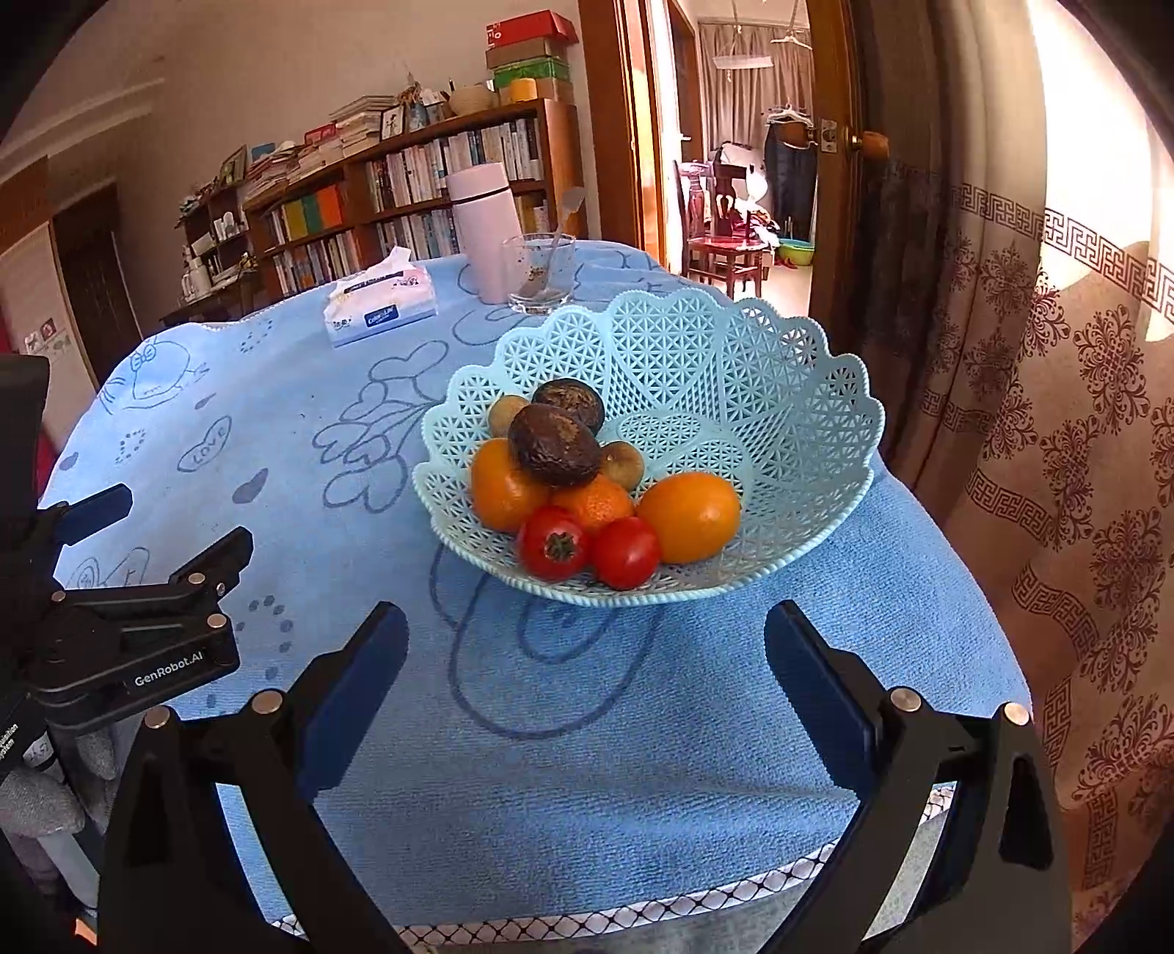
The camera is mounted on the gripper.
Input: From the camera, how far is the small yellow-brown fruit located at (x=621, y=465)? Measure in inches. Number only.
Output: 8.2
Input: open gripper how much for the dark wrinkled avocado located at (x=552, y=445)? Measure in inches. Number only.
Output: 1.5
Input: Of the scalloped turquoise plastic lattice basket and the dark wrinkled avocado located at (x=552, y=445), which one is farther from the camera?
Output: scalloped turquoise plastic lattice basket
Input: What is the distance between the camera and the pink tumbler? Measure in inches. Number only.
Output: 15.1
